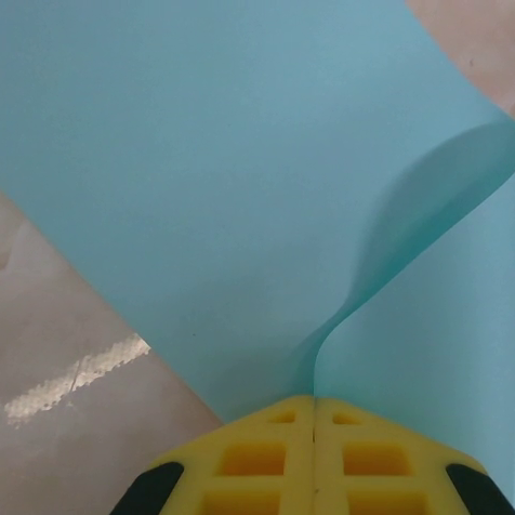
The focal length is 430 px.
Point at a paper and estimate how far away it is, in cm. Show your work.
Pixel: (276, 177)
Edge pixels: (187, 382), (484, 98)
Size in the image = √((484 − 187)² + (382 − 98)²) = 411 px
Physical size ≈ 9.6 cm
Depth = focal length × physical size ÷ size in the image = 430 × 9.6 ÷ 411 = 10.0 cm
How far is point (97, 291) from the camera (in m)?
0.090
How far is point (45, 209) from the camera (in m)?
0.089
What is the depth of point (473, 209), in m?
0.101
